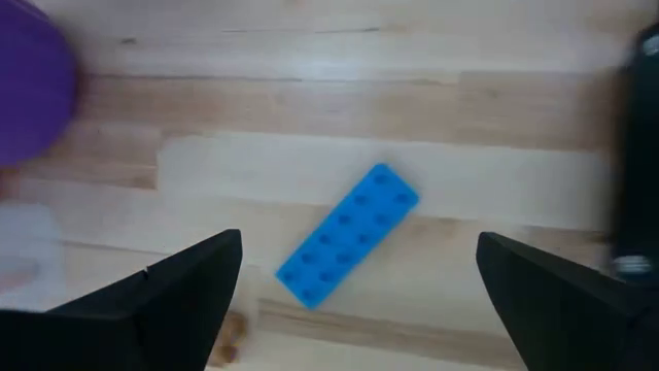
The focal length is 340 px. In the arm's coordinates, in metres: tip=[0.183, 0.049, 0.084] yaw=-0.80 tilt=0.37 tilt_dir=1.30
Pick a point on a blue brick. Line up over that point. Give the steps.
Blue brick: at (381, 200)
Going straight down, the gripper lands at: (377, 212)
Offset right in the picture ≈ 0.002 m
Offset up in the picture ≈ 0.006 m
Picture right, in the arm's axes = (cos(yaw), sin(yaw)) = (cos(-0.80), sin(-0.80)) = (0.697, -0.717)
Picture up, in the arm's axes = (-sin(yaw), cos(yaw)) = (0.717, 0.697)
Move = offset right × picture right + offset up × picture up = 0.002 × (0.697, -0.717) + 0.006 × (0.717, 0.697) = (0.006, 0.003) m
New position = tip + move = (0.183, 0.049) + (0.006, 0.003) = (0.189, 0.052) m
Length of the move = √(0.006² + 0.003²) = 0.007 m
Lined up before moving (within 0.02 m)? 0.007 < 0.02, so yes
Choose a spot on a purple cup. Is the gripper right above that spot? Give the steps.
Purple cup: at (37, 61)
Going straight down, the gripper lands at: (377, 212)
Offset right in the picture ≈ -0.200 m
Offset up in the picture ≈ 0.088 m
Picture right, in the arm's axes = (cos(yaw), sin(yaw)) = (cos(-0.80), sin(-0.80)) = (0.697, -0.717)
Picture up, in the arm's axes = (-sin(yaw), cos(yaw)) = (0.717, 0.697)
Move = offset right × picture right + offset up × picture up = -0.200 × (0.697, -0.717) + 0.088 × (0.717, 0.697) = (-0.076, 0.205) m
New position = tip + move = (0.183, 0.049) + (-0.076, 0.205) = (0.107, 0.254) m
Length of the move = √((-0.076)² + 0.205²) = 0.219 m
Lined up (within 0.02 m)? 0.219 ≥ 0.02, so no
